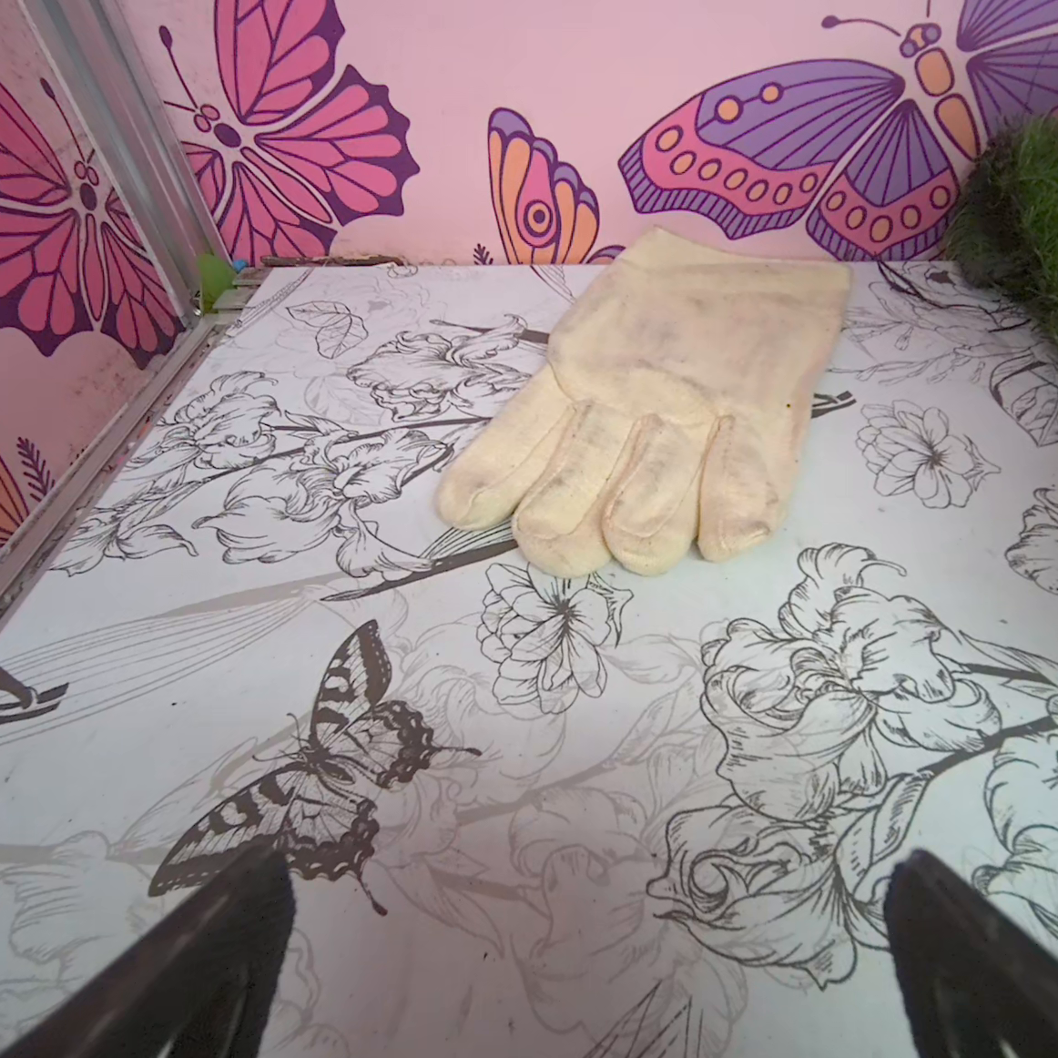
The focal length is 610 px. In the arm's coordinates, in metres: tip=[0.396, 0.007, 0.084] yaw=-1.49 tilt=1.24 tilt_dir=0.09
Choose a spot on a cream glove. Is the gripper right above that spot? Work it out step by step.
Cream glove: at (643, 408)
Going straight down, the gripper lands at: (601, 990)
Error right in the image ≈ 0.022 m
Error up in the image ≈ 0.205 m
Image right, in the arm's axes = (cos(yaw), sin(yaw)) = (cos(-1.49), sin(-1.49)) = (0.081, -0.997)
Image up, in the arm's axes = (-sin(yaw), cos(yaw)) = (0.997, 0.081)
Move = error right × image right + error up × image up = 0.022 × (0.081, -0.997) + 0.205 × (0.997, 0.081) = (0.206, -0.005) m
Goal = tip + move = (0.396, 0.007) + (0.206, -0.005) = (0.602, 0.002) m
Length of the move = √(0.206² + (-0.005)²) = 0.206 m
Lined up (within 0.02 m)? 0.206 ≥ 0.02, so no
